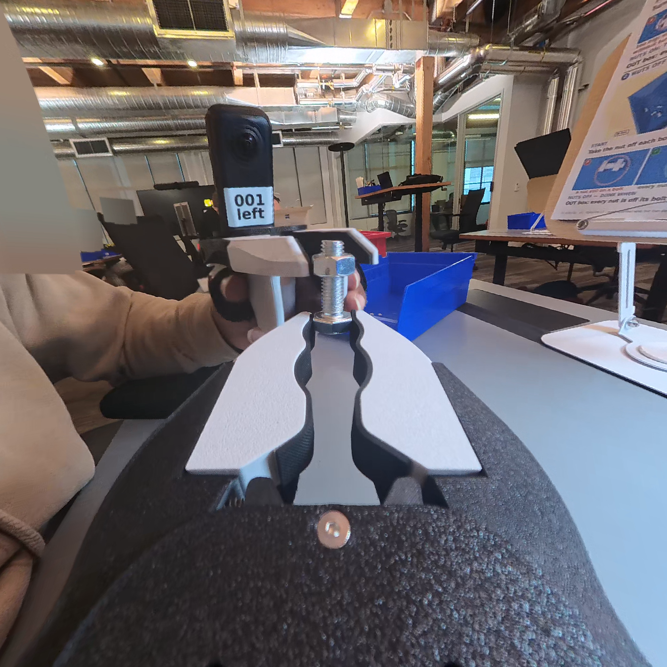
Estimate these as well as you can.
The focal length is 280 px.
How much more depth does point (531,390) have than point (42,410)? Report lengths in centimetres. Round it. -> 8 cm
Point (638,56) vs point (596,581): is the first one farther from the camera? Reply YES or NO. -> YES
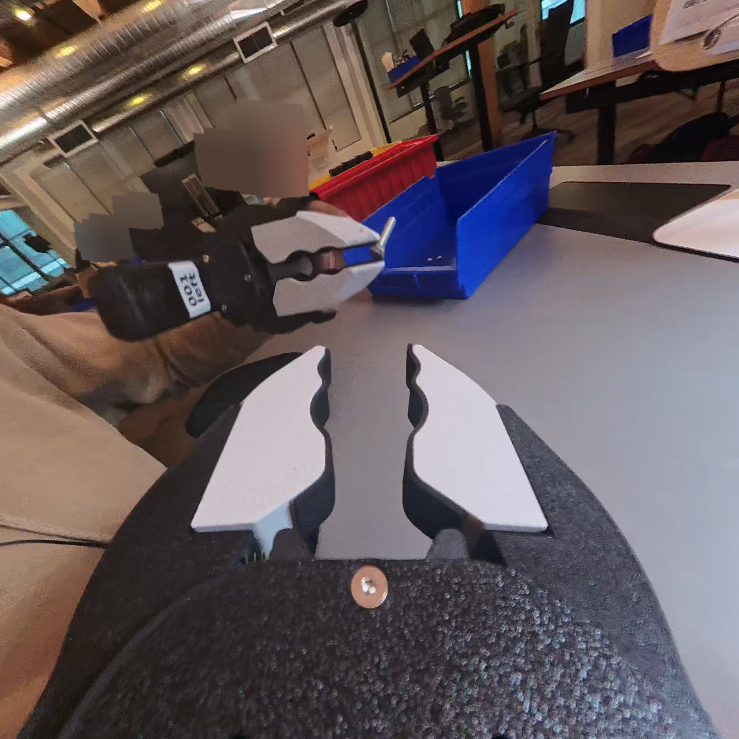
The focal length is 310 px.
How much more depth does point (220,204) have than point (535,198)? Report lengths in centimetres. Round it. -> 219 cm
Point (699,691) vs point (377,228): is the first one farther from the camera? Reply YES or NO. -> NO
